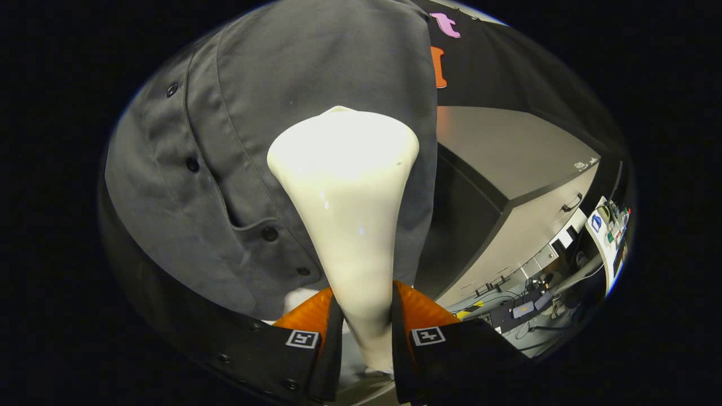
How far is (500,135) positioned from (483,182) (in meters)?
0.155

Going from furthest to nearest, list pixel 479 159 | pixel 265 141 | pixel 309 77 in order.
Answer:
pixel 479 159, pixel 265 141, pixel 309 77

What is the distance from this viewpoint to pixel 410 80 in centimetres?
10.7

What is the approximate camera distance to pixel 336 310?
3.96 inches

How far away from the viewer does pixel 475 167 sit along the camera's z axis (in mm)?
146

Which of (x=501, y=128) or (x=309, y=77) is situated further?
(x=501, y=128)

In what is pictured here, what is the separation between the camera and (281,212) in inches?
6.31

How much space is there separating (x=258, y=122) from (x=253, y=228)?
0.363ft

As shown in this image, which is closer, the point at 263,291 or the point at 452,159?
the point at 452,159

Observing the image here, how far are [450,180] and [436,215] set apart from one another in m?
0.069

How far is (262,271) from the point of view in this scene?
19.7 centimetres

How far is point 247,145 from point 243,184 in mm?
40

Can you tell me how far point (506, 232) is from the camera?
0.162 m

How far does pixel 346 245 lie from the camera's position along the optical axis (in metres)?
0.110

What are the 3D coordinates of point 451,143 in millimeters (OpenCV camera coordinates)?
(98, -89, 184)

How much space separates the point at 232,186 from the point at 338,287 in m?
0.131

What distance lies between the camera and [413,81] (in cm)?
10.7

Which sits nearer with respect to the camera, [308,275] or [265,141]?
[265,141]

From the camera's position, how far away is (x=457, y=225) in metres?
0.193

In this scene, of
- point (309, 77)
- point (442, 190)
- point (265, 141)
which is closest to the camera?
point (309, 77)

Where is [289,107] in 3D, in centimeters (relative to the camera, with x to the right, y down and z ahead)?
(-5.8, -8.9, 11.0)

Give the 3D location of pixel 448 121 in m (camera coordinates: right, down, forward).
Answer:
(0.135, -0.168, 0.249)

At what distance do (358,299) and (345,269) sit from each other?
0.084 feet
